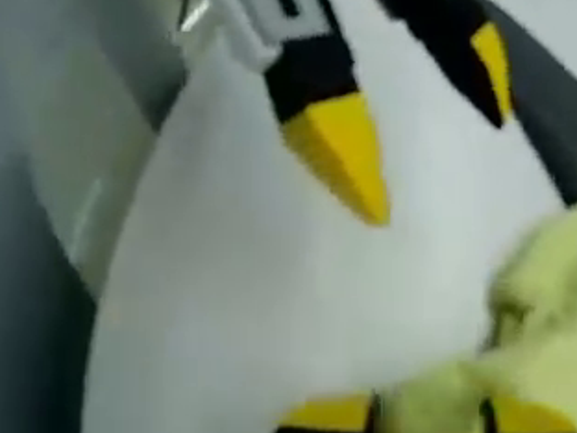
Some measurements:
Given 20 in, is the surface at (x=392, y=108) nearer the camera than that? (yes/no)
yes
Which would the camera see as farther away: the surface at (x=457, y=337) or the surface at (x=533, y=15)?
surface at (x=533, y=15)
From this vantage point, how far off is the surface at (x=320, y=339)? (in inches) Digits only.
6.3
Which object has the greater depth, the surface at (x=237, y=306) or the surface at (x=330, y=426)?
surface at (x=237, y=306)
